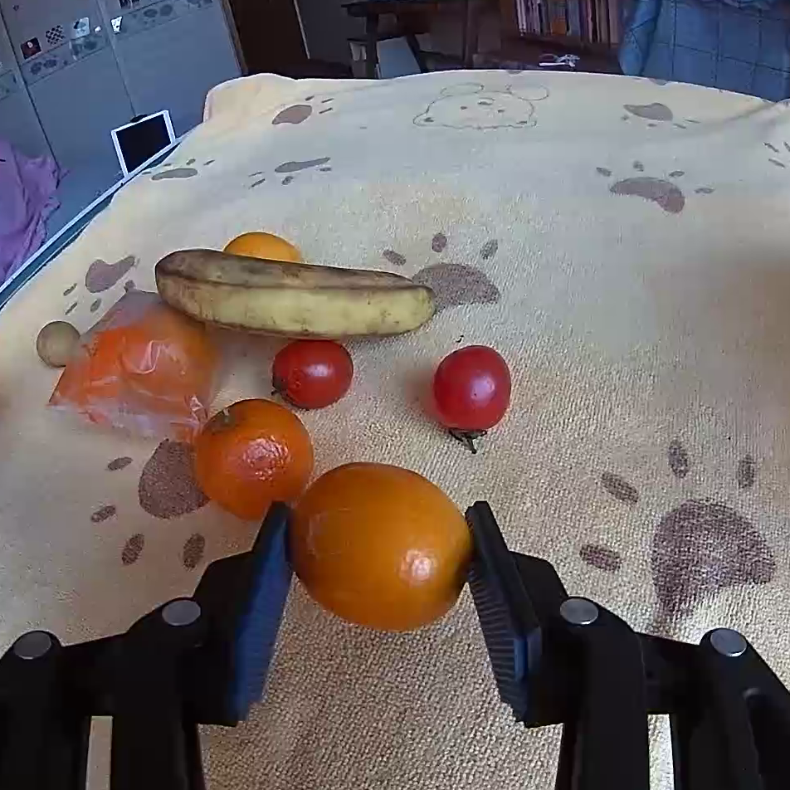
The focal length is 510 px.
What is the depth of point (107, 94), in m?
2.766
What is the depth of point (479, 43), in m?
1.787
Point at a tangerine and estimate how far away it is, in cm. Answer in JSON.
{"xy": [378, 543], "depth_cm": 9.6}
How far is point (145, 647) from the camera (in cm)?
6.5
